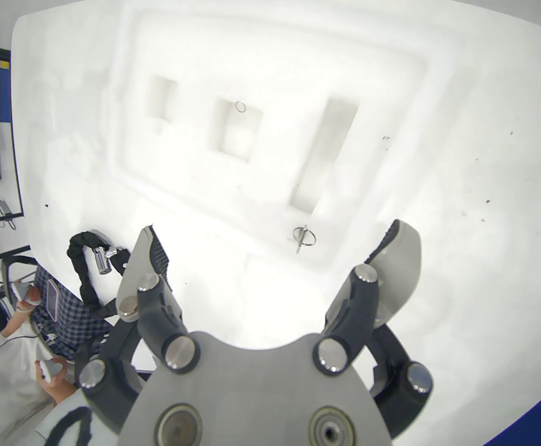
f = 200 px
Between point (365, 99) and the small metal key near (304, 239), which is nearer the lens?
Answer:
Point (365, 99) is closer to the camera.
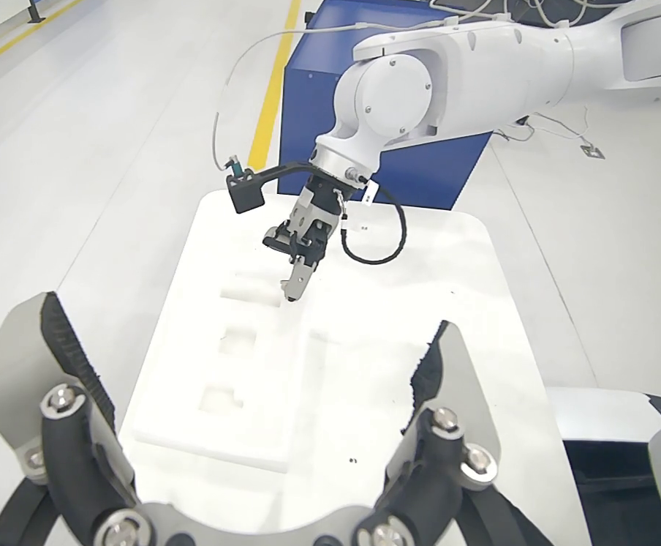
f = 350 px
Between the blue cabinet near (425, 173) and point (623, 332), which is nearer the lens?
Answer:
The blue cabinet near (425, 173) is closer to the camera.
